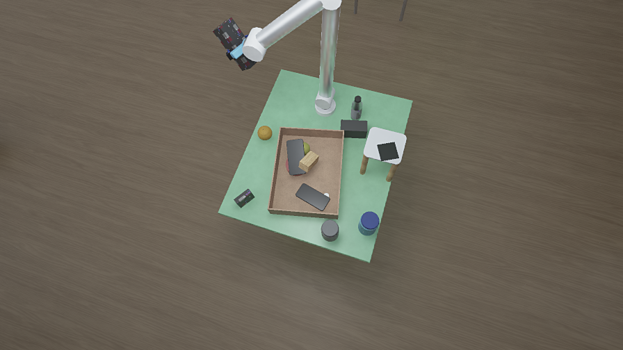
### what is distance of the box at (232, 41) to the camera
Estimated at 138 centimetres.

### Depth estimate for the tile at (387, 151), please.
132 centimetres, roughly.

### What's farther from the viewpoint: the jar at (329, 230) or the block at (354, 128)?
Farther: the block

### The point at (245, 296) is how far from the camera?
About 202 centimetres.

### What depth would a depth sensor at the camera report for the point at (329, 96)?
Looks like 153 centimetres.

